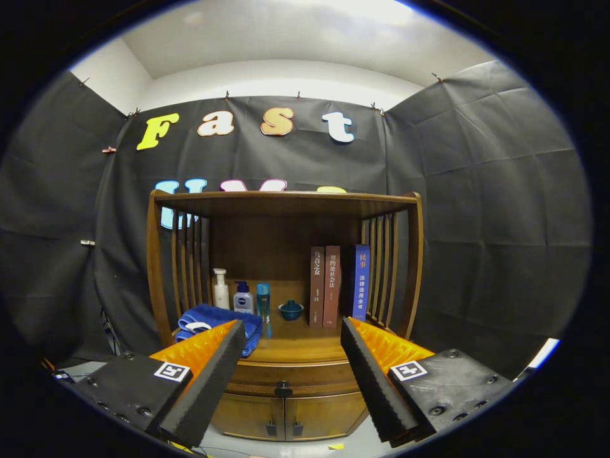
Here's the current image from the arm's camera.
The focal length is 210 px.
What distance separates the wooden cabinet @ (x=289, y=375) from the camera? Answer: Depth: 35.6 centimetres.
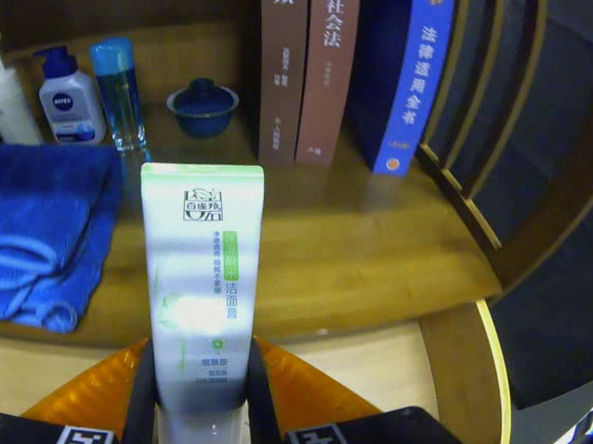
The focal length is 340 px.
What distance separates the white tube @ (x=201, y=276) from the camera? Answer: Depth: 11.0 centimetres.
